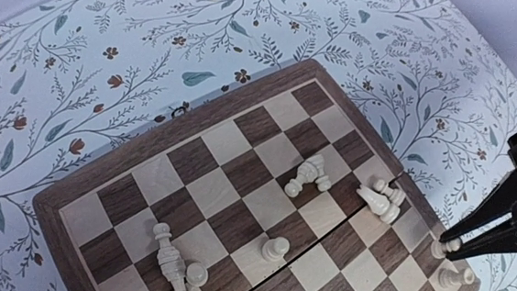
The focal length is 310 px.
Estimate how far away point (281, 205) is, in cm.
23.3
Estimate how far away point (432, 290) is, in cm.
23.5
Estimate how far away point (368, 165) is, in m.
0.267
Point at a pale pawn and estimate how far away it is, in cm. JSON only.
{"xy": [397, 196], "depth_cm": 24.5}
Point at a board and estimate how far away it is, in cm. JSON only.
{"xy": [207, 173], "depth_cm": 22.8}
